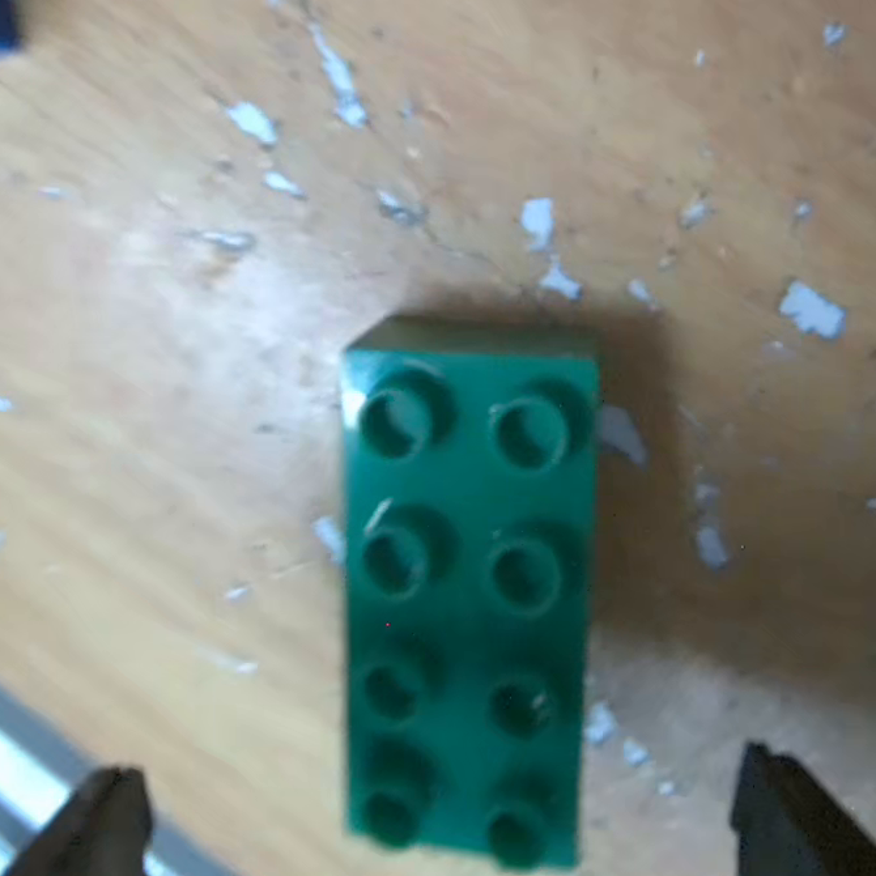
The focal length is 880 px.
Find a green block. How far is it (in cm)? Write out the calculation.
Position in the image: (468, 407)
Endpoints: (347, 590), (589, 597)
Apparent size = sqrt((589 - 347)^2 + (597 - 590)^2) = 242 px
Physical size ≈ 2.9 cm
Distance from the camera = focal length * physical size / apparent size = 880 * 2.9 / 242 = 10.5 cm
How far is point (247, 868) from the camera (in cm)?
14.3
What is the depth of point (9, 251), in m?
0.137
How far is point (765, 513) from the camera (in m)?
0.118
